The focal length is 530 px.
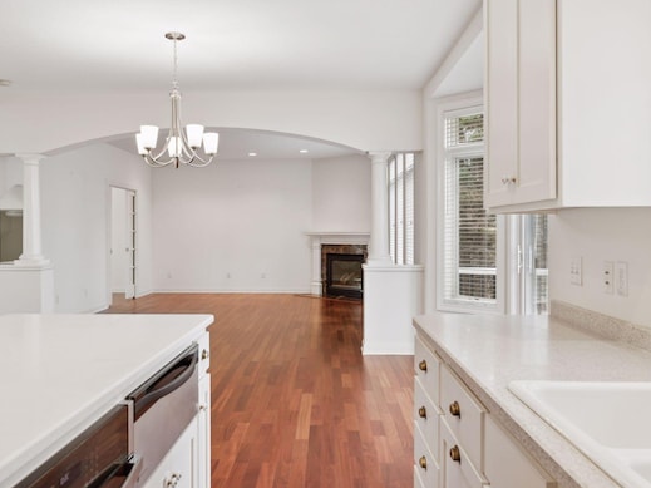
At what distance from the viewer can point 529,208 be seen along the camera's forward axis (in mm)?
1781

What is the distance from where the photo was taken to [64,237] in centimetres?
682

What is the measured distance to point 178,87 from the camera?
503 centimetres

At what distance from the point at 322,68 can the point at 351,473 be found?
321cm

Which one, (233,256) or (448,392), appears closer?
(448,392)

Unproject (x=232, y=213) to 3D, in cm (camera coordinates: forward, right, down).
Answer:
(1017, -180, -58)

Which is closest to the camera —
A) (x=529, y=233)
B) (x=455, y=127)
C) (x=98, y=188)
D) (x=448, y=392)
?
(x=448, y=392)

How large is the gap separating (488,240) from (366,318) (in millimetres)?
1477

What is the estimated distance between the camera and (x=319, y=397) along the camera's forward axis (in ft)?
12.9

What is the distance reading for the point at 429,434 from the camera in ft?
6.36

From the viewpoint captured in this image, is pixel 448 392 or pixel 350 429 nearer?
pixel 448 392

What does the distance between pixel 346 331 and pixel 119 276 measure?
5.87 m

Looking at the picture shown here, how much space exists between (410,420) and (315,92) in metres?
3.27

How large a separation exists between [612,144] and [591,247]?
64 centimetres

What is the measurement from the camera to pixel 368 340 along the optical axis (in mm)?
5325

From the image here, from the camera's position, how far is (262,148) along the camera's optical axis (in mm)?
8855

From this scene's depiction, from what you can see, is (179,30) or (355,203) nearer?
(179,30)

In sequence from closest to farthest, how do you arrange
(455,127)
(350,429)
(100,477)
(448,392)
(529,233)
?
(100,477) → (448,392) → (350,429) → (529,233) → (455,127)

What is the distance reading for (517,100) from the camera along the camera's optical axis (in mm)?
1751

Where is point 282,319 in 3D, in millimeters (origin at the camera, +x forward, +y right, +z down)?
(7291, -590, 1033)

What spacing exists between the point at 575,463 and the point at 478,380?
0.45m

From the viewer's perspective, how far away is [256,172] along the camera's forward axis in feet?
33.3

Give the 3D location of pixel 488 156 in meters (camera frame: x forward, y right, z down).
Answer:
(2.07, 0.63, -0.34)
